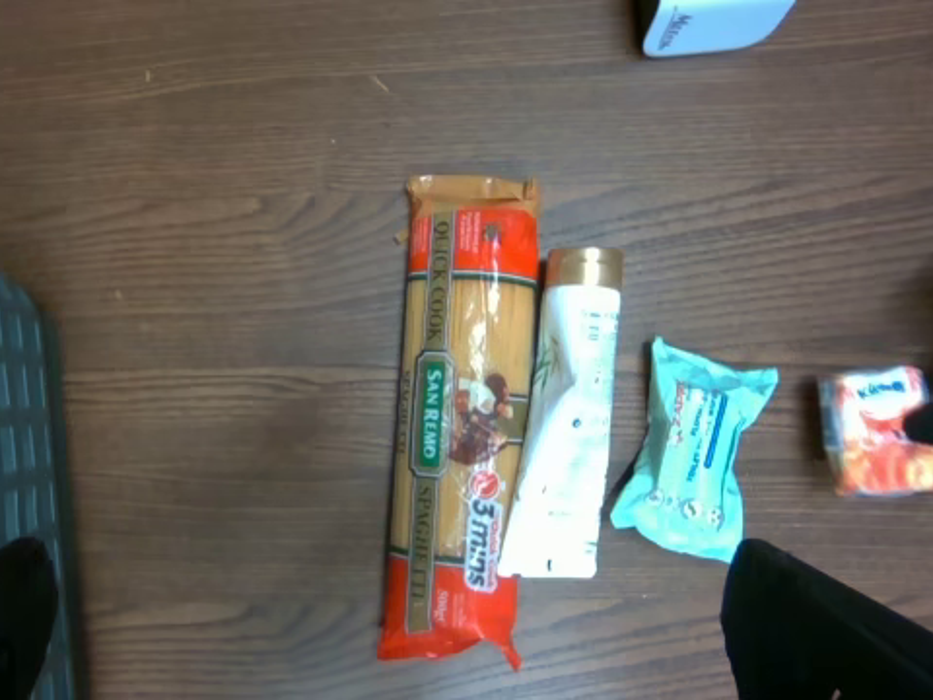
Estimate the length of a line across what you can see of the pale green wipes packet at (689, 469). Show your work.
True size ≈ 12.4 cm
Edge pixels: (670, 549), (716, 365)
Apparent size = √((716 − 670)² + (549 − 365)²) = 190 px
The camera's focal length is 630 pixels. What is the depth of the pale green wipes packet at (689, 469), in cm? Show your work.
Depth = focal length × true size ÷ apparent size = 630 × 12.4 ÷ 190 = 41.1 cm
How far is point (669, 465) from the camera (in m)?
0.395
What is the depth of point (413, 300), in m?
0.427
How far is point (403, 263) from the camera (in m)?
0.448
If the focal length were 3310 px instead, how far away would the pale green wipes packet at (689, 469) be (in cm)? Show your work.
Depth = focal length × true size ÷ apparent size = 3310 × 12.4 ÷ 190 = 216.0 cm
